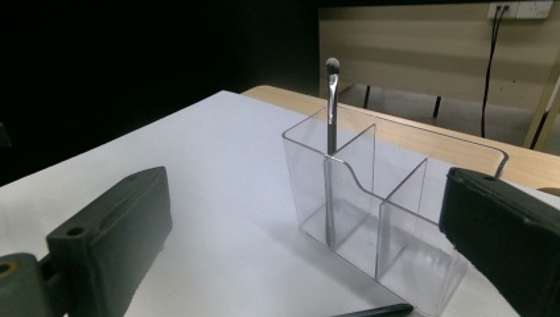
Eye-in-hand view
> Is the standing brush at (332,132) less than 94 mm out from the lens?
nope
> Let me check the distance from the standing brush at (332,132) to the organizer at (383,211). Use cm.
The distance is about 8.5 cm.
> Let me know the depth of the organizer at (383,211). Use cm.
I'd estimate 16.9 cm.
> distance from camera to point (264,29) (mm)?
It's 1049 mm away.
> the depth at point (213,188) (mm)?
About 337 mm from the camera.
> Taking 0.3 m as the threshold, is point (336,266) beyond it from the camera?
nope
